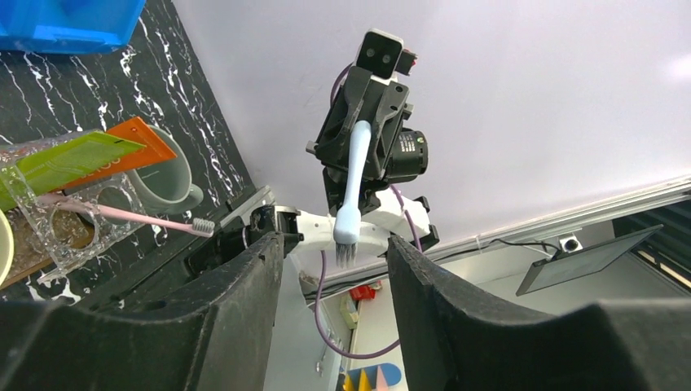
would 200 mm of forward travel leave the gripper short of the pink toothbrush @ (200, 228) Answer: no
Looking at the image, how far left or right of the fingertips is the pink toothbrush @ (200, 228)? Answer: 131 mm to the left
